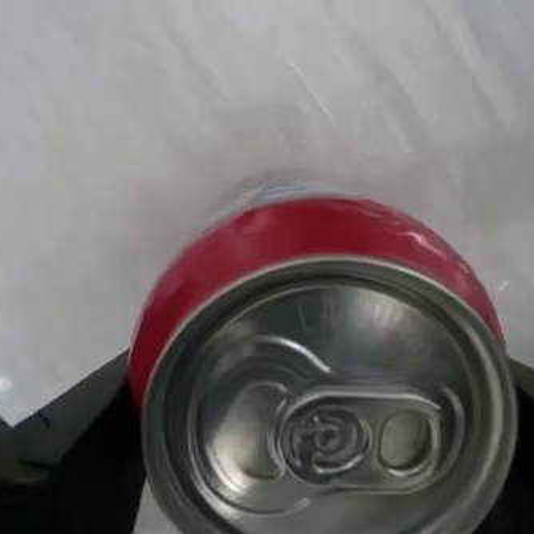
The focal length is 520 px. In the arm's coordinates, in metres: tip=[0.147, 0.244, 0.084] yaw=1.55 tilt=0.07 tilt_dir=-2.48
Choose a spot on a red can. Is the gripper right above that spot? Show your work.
Red can: pixel (320, 396)
Spot straight below the gripper: (318, 375)
Error right in the image ~ -0.001 m
Error up in the image ~ 0.010 m, ignoring height (the point only appears below the landing spot because of the viewpoint)
Image right, in the arm's axes = (cos(yaw), sin(yaw)) = (cos(1.55), sin(1.55)) = (0.021, 1.000)
Image up, in the arm's axes = (-sin(yaw), cos(yaw)) = (-1.000, 0.021)
Move = error right * image right + error up * image up = -0.001 * (0.021, 1.000) + 0.010 * (-1.000, 0.021) = (-0.010, -0.001) m
Target = tip + move = (0.147, 0.244) + (-0.010, -0.001) = (0.137, 0.243) m
Length of the move = sqrt((-0.010)**2 + (-0.001)**2) = 0.010 m
Lined up (within 0.02 m)? 0.010 < 0.02, so yes
